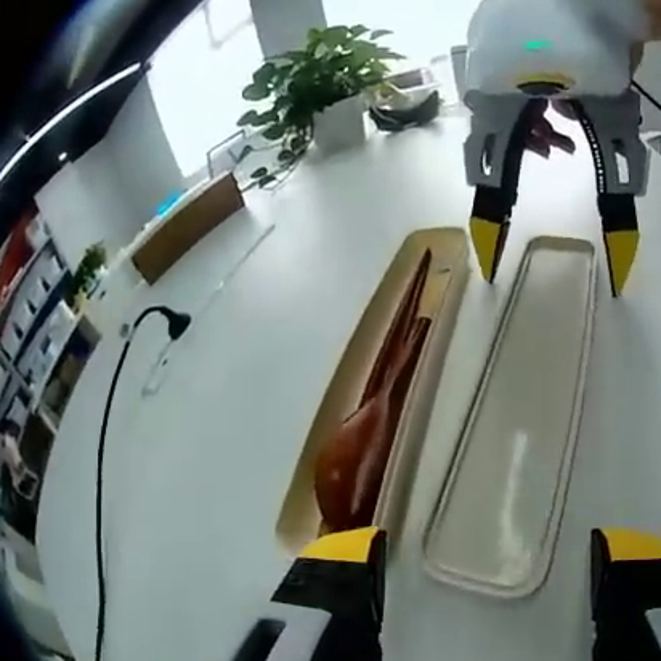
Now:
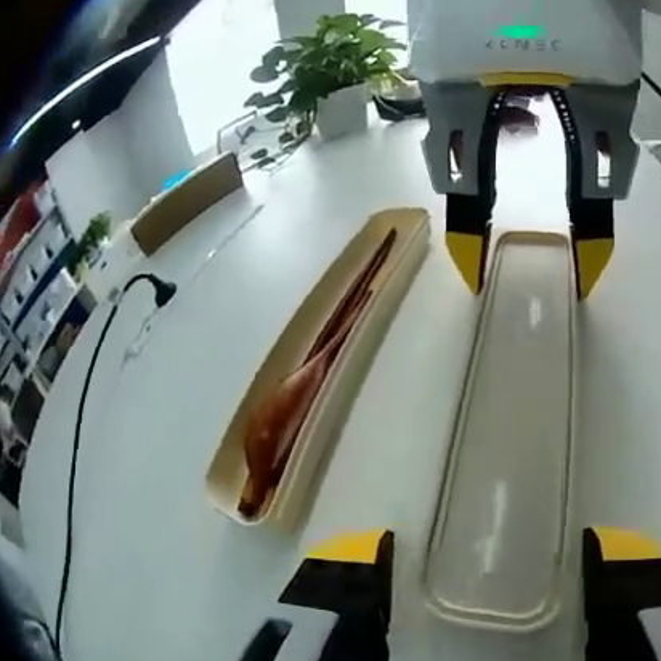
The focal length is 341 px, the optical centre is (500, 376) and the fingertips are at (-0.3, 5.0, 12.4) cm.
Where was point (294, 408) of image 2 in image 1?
[363, 448]
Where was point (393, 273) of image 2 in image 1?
[445, 300]
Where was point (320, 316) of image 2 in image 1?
[370, 350]
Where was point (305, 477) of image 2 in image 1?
[392, 520]
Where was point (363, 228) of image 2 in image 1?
[399, 250]
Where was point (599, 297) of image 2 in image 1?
[630, 295]
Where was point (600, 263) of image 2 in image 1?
[629, 258]
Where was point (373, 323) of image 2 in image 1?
[434, 355]
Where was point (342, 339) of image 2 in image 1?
[405, 373]
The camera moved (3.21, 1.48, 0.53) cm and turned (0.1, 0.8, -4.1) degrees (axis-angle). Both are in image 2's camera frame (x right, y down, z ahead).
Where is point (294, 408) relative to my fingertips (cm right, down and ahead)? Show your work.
In image 1: (363, 448)
Lens distortion: too large to triangulate
Depth by eye ≈ 14.7 cm
Right of the camera ≈ -10.2 cm
Down from the camera ≈ 1.6 cm
Offset = (right, down, depth) − fingertips = (-10.2, 1.6, 14.7) − (-0.3, 5.0, 12.4) = (-9.9, -3.4, 2.3) cm
Is that point where the fingertips would close? no
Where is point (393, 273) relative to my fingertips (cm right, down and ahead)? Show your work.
In image 1: (445, 300)
Lens distortion: too large to triangulate
Depth by eye ≈ 19.4 cm
Right of the camera ≈ -6.5 cm
Down from the camera ≈ -6.2 cm
Offset = (right, down, depth) − fingertips = (-6.5, -6.2, 19.4) − (-0.3, 5.0, 12.4) = (-6.2, -11.2, 7.0) cm
Is that point where the fingertips would close? no
